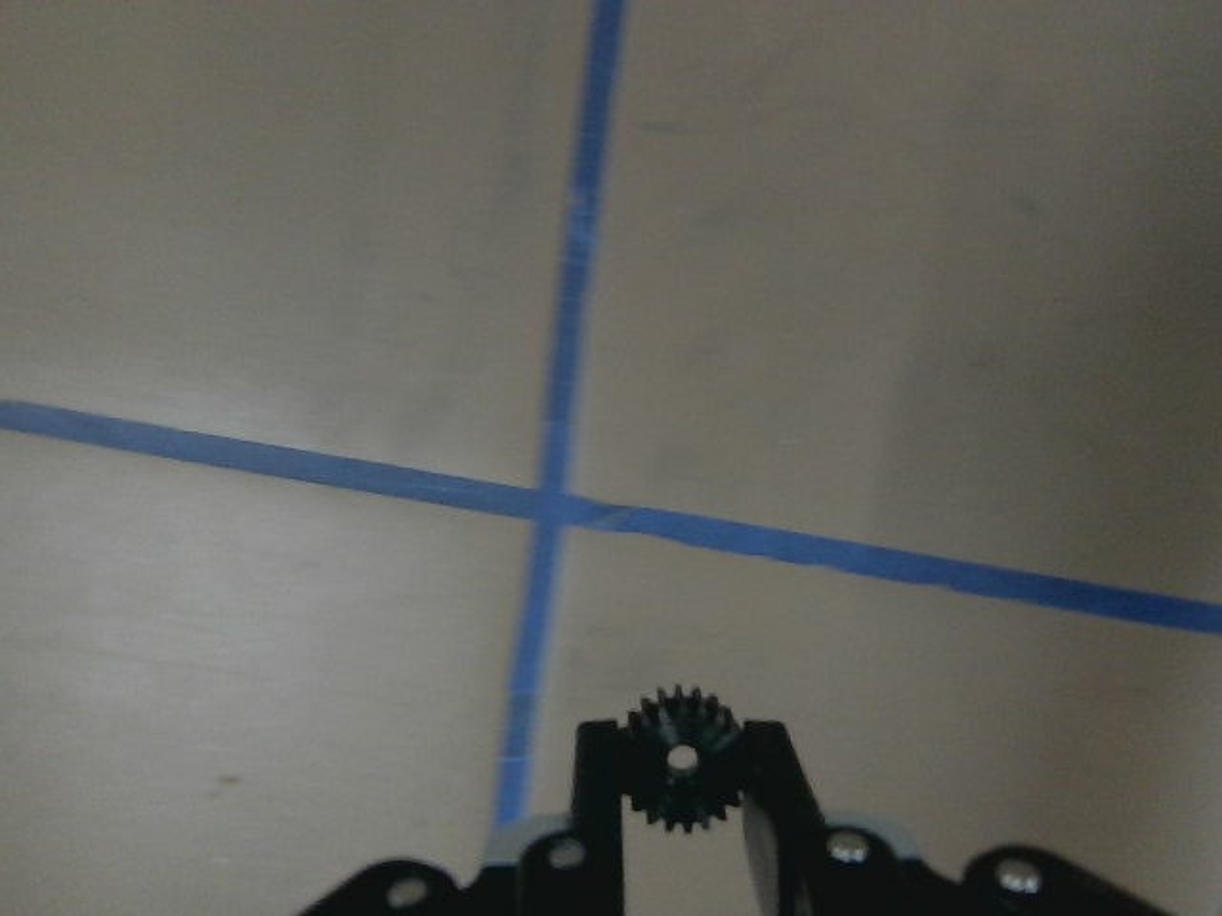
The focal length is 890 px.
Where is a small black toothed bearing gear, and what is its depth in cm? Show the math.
Pixel: (680, 739)
Edges: (678, 687), (687, 830)
Size in the image = √((687 − 678)² + (830 − 687)²) = 143 px
Physical size ≈ 2.3 cm
Depth = focal length × physical size / size in the image = 890 × 2.3 / 143 = 14.3 cm
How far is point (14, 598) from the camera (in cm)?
29.2
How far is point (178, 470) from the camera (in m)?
0.285
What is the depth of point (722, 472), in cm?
27.8
